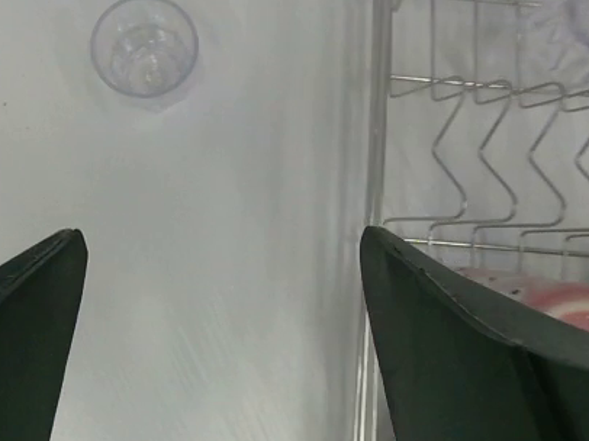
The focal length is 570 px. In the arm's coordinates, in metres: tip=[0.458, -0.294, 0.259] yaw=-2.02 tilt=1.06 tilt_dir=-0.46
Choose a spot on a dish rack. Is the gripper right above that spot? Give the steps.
Dish rack: pixel (544, 180)
Where the gripper would land: (221, 263)
Offset right in the picture ≈ 0.224 m
Offset up in the picture ≈ 0.056 m
Picture right, in the arm's axes = (cos(yaw), sin(yaw)) = (cos(-2.02), sin(-2.02)) = (-0.434, -0.901)
Picture up, in the arm's axes = (-sin(yaw), cos(yaw)) = (0.901, -0.434)
Move = offset right × picture right + offset up × picture up = 0.224 × (-0.434, -0.901) + 0.056 × (0.901, -0.434) = (-0.047, -0.226) m
Target = tip + move = (0.458, -0.294) + (-0.047, -0.226) = (0.411, -0.520) m
Distance to move = √((-0.047)² + (-0.226)²) = 0.231 m
Lined up (within 0.02 m)? 0.231 ≥ 0.02, so no
